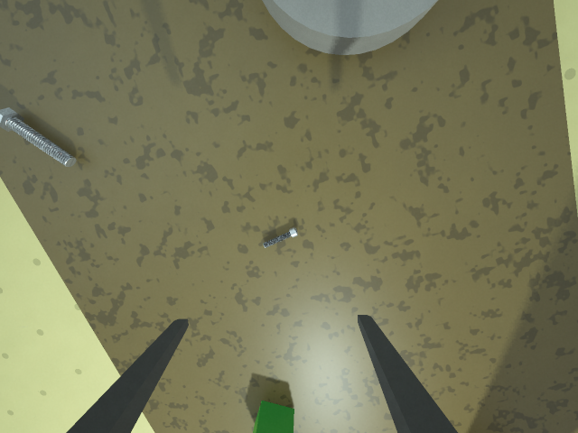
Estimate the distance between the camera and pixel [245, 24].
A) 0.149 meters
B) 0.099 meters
A) 0.149 meters
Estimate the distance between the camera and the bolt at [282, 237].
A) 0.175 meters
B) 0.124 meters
A) 0.175 meters
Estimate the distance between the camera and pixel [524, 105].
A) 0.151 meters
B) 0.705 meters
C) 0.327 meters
A) 0.151 meters
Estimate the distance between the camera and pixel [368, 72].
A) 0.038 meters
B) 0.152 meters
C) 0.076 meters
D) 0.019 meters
B) 0.152 meters
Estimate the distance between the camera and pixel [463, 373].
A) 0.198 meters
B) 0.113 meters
A) 0.198 meters
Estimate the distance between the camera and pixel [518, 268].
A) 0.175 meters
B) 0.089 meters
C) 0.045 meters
A) 0.175 meters
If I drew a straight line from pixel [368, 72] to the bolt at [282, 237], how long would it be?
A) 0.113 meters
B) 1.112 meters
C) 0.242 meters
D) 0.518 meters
A) 0.113 meters
